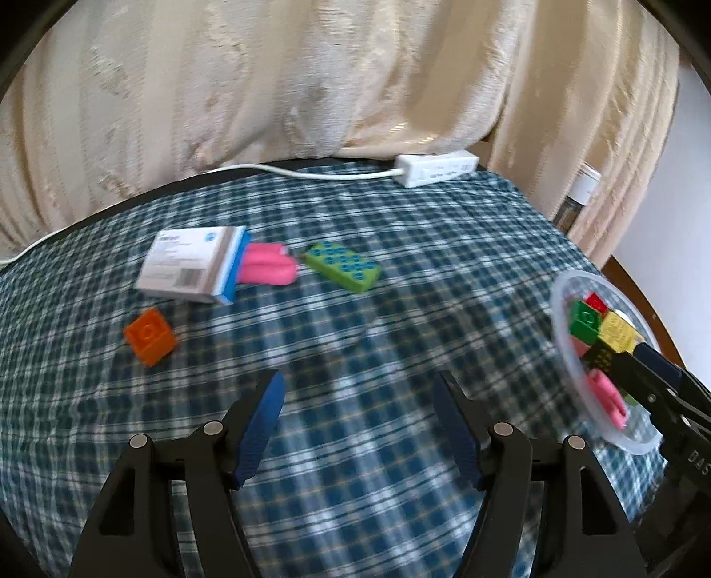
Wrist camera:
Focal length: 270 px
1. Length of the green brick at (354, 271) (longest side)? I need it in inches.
It's about 2.6 in long.
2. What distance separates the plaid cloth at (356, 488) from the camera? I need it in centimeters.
13.3 cm or so.
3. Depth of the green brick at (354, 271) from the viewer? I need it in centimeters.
Maybe 22.7 cm.
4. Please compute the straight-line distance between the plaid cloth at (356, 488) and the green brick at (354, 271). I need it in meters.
Somewhere around 0.163 m.
